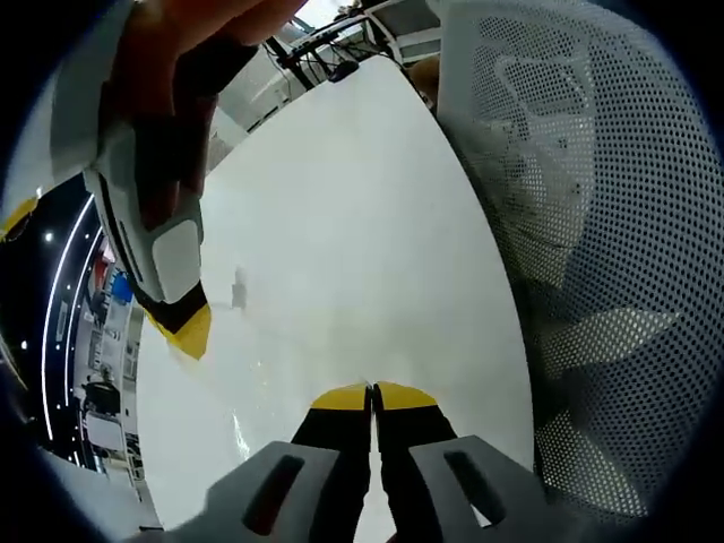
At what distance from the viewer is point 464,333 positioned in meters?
0.150

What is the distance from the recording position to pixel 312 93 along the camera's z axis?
0.562m

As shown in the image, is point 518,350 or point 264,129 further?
point 264,129

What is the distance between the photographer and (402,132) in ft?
0.866

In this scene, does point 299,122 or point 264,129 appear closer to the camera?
point 299,122

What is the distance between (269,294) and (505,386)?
0.828 ft

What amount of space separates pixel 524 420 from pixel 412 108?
373mm

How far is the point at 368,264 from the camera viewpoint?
21.1 centimetres

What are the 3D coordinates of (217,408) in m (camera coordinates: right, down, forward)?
(-0.211, 0.185, 0.247)

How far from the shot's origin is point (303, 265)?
0.253 metres

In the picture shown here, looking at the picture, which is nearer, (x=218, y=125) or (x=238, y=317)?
(x=238, y=317)

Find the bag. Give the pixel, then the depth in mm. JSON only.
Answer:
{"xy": [256, 379], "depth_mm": 228}

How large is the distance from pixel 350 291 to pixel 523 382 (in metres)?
0.155

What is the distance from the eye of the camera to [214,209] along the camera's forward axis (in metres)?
0.543

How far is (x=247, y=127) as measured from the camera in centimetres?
332.0

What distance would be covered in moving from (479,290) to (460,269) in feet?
0.069

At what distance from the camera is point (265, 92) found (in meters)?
1.480

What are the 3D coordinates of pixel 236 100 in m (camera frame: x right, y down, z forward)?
(-2.215, -2.940, 2.754)

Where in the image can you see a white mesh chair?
[587,226]
